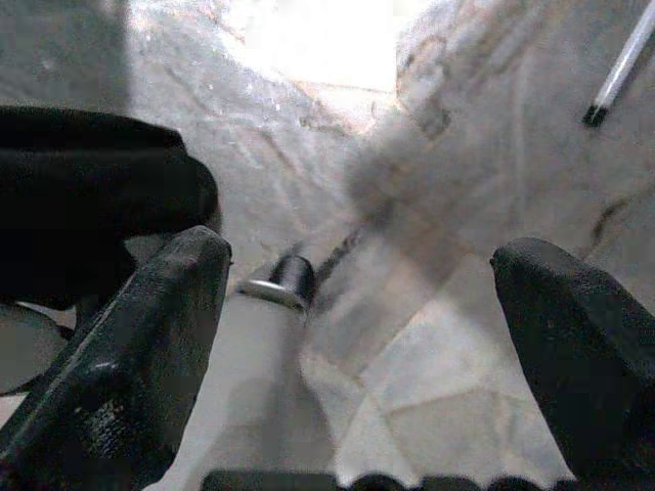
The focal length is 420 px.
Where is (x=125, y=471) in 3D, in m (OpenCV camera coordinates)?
(-0.031, 0.035, 0.062)

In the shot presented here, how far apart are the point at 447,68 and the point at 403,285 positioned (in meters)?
0.339

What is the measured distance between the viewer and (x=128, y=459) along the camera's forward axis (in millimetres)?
62

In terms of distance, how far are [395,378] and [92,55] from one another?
659mm

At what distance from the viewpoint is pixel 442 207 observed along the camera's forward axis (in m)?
0.630

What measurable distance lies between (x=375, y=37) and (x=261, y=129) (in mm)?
221

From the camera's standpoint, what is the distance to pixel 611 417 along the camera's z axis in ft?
0.205

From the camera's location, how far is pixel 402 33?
62.5 centimetres

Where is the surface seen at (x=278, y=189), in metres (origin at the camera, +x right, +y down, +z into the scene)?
(-0.073, -0.077, 0.617)

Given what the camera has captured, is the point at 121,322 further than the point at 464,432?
No

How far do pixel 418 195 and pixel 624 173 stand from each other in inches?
12.95

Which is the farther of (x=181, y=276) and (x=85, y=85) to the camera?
(x=85, y=85)

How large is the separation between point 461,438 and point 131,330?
689 mm

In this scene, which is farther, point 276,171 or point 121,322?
point 276,171

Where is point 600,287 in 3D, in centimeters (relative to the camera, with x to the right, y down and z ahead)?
(4.8, 0.8, 7.3)

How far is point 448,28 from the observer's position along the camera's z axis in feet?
2.065

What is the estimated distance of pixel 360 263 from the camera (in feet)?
2.063

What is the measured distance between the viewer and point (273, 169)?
61.6 centimetres

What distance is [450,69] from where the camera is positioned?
24.76 inches

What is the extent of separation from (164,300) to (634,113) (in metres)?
0.794

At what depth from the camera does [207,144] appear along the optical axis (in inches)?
23.93
